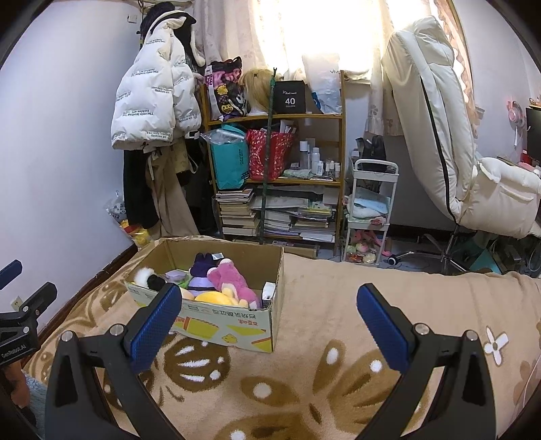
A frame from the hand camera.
Which object lies further away from the lens, the wooden shelf at (281,182) or the cardboard box at (233,330)? Answer: the wooden shelf
Looking at this photo, is the spot at (353,360) or the white rolling cart at (370,210) farther from where the picture was taken? Answer: the white rolling cart at (370,210)
Is the camera more than 100cm away from the spot at (430,161)? Answer: no
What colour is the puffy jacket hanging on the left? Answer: White
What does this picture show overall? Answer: A cluttered room where two gripper arms reach toward an open box of soft toys, with shelves, hanging clothes and a small cart behind it.
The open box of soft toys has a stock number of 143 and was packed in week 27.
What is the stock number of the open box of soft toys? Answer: The stock number of the open box is 143.
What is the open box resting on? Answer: A brown, flower-patterned cover
